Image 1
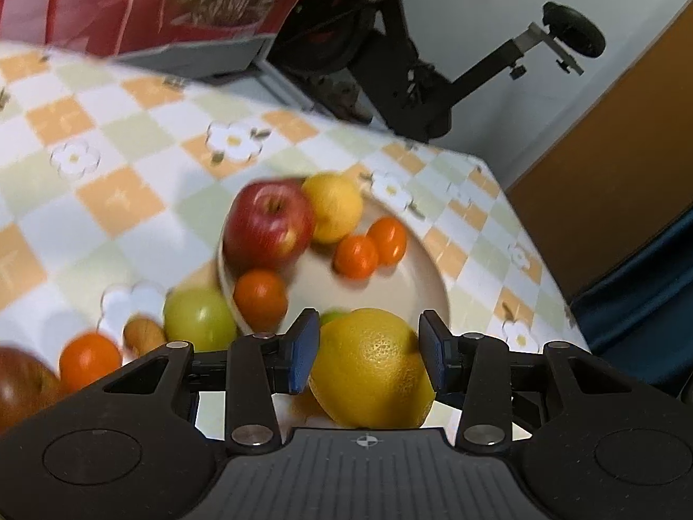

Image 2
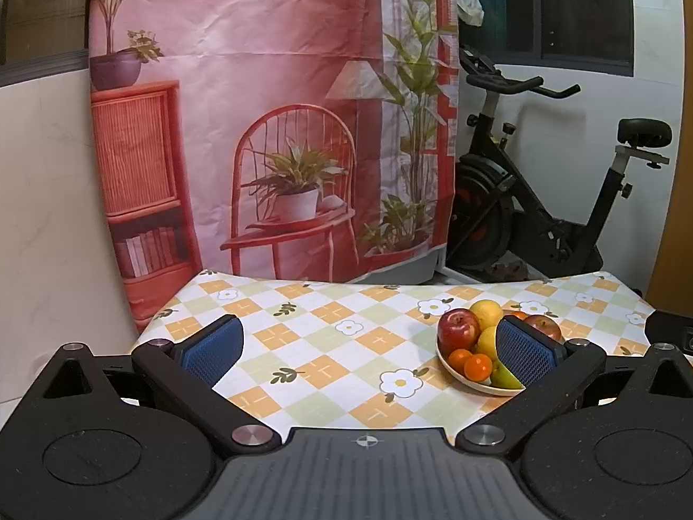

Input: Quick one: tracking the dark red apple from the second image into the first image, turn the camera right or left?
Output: Left
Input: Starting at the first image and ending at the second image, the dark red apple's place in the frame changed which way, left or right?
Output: Right
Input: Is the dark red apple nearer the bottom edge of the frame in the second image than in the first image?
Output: Yes
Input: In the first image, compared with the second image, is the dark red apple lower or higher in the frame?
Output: Higher
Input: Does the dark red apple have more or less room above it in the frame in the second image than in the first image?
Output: More
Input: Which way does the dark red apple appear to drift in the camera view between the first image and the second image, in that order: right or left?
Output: Right
